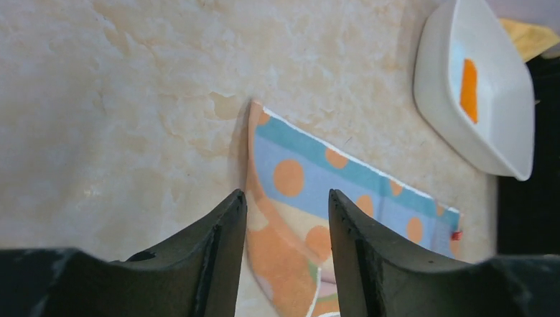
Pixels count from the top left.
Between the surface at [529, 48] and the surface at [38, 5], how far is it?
889 mm.
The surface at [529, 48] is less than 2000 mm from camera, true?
Yep.
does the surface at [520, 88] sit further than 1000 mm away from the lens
Nope.
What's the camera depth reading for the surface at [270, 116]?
356 mm.
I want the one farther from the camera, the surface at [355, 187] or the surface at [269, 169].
The surface at [355, 187].
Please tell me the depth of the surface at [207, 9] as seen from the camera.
324 mm.
